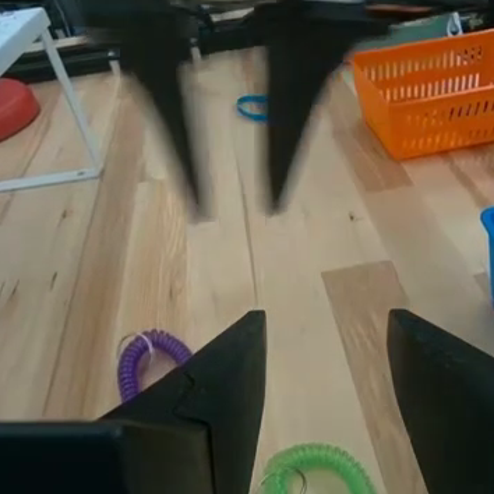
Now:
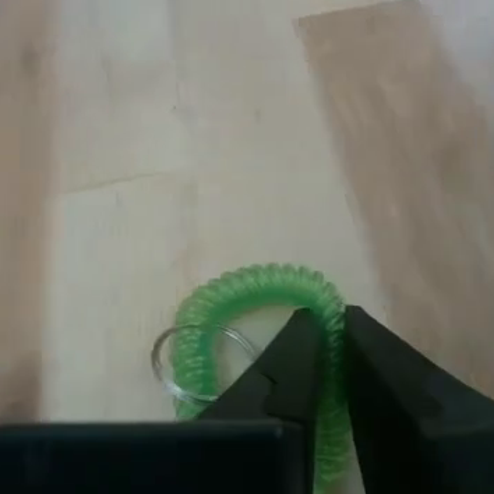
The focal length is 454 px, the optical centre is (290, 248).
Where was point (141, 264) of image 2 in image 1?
hidden
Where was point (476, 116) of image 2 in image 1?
hidden
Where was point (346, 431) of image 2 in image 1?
on the gripper
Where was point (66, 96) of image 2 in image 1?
[194, 316]
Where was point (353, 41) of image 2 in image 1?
[353, 285]
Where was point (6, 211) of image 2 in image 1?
hidden
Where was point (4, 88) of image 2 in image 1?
[159, 310]
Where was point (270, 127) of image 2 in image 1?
[307, 335]
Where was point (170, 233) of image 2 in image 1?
hidden
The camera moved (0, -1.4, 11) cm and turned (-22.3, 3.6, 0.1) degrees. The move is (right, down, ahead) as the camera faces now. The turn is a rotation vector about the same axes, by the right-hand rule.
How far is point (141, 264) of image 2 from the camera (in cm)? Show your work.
Match in image 1: hidden, so can't triangulate
Depth ≈ 11.9 cm
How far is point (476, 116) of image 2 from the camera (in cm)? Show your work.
Match in image 1: hidden, so can't triangulate
Depth ≈ 13.3 cm
